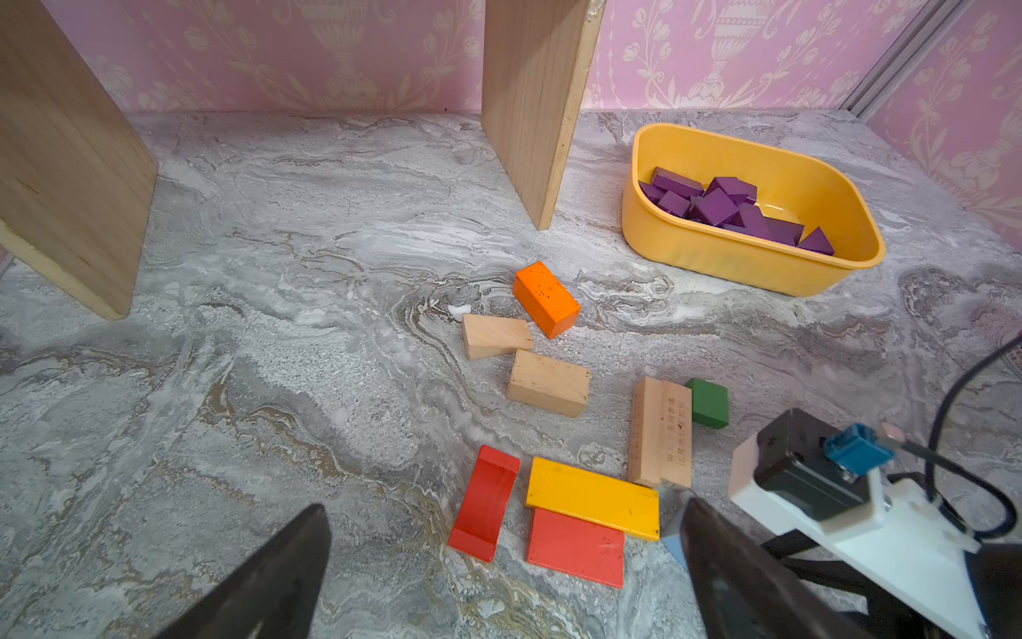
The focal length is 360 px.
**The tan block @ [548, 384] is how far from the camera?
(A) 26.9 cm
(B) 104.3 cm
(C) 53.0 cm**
(A)

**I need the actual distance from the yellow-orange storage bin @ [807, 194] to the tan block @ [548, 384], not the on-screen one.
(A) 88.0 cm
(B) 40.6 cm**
(B)

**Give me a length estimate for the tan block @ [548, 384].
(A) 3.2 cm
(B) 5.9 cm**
(B)

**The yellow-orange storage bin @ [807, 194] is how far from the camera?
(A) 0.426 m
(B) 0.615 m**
(A)

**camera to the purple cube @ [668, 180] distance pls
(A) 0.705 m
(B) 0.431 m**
(B)

